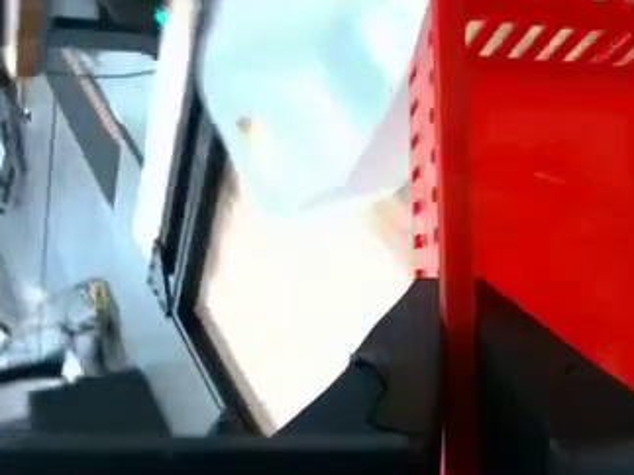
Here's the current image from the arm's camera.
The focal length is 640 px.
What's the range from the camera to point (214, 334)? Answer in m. 0.671 meters
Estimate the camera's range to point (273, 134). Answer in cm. 39.7 centimeters
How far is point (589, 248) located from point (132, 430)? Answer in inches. 140.5 inches
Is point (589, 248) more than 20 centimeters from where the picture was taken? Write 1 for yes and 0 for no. 0
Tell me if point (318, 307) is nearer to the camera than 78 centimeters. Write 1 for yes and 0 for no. 1
